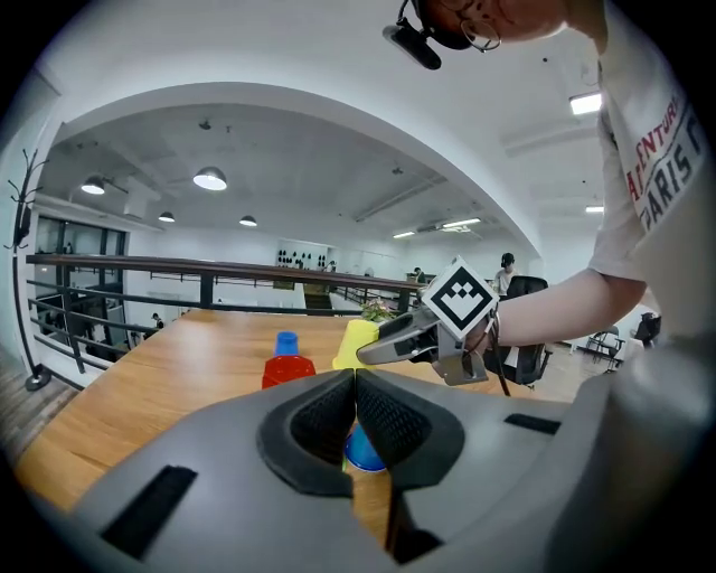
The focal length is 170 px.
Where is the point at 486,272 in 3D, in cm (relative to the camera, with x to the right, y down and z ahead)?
(365.9, -44.2, 399.1)

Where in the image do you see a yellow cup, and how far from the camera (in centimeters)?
[352,337], 25.2 centimeters

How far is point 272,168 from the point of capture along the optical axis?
324.0cm

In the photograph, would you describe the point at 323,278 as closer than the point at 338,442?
No

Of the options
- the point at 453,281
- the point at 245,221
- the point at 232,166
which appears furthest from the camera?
the point at 245,221

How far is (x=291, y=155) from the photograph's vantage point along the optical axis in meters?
2.81

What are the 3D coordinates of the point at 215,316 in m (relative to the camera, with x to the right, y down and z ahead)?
(-0.567, 0.114, 0.573)

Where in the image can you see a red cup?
[288, 370]

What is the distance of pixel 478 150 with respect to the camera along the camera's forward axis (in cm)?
143.1

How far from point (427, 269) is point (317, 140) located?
180.86 inches

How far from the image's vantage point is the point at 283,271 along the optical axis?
0.85m

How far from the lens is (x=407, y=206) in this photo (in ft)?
14.74

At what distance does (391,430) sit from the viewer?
0.231 feet

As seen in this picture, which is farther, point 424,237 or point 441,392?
point 424,237

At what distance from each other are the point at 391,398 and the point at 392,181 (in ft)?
14.39

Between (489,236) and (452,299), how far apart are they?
5.63 metres

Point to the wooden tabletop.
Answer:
[169,382]

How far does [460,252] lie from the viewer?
4558mm

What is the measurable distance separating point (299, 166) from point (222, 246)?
358.9cm

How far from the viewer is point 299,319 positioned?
0.74 m
